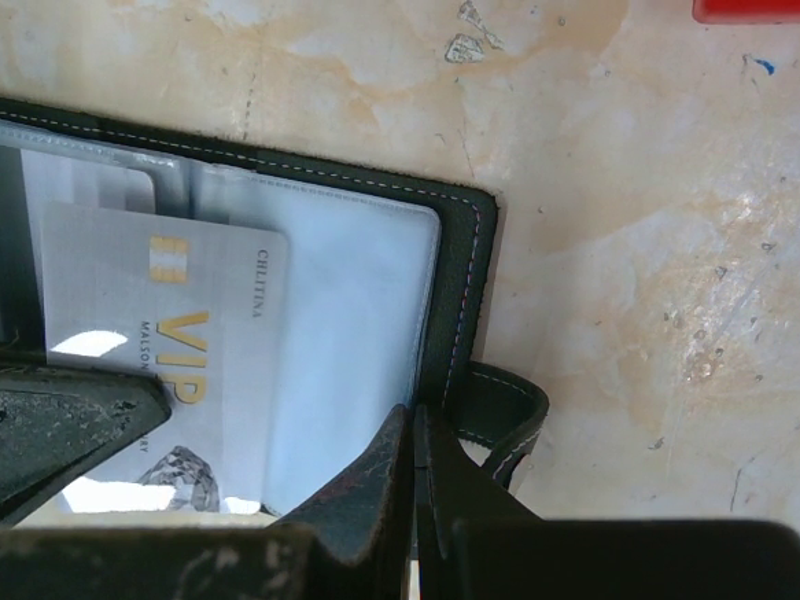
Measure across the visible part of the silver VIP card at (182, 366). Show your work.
Physical size ≈ 5.6 cm
Edges: (48, 355), (276, 375)
Apparent size = √((276 − 48)² + (375 − 355)²) = 229 px
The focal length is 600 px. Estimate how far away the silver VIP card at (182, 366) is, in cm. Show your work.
Distance from the camera = focal length × physical size / apparent size = 600 × 5.6 / 229 = 14.7 cm
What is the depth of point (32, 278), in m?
0.16
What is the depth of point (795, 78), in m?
0.11
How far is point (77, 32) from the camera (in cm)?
14.3
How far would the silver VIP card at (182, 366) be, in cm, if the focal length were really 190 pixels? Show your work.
Distance from the camera = focal length × physical size / apparent size = 190 × 5.6 / 229 = 4.6 cm
